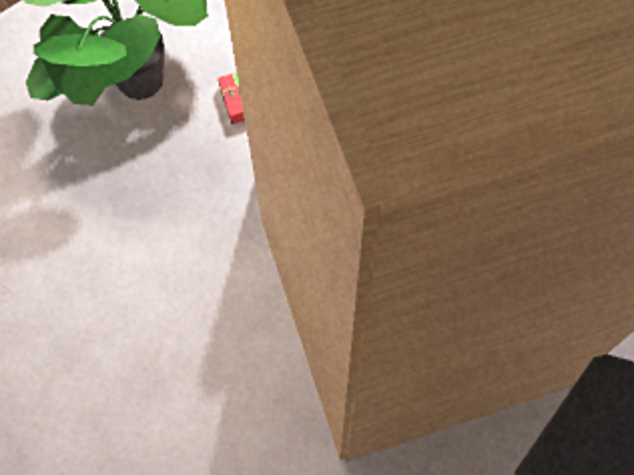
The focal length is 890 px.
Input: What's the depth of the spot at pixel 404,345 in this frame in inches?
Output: 20.3 inches.
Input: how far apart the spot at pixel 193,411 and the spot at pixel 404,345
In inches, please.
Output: 18.1 inches.
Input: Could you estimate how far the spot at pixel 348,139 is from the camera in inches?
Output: 12.7 inches.
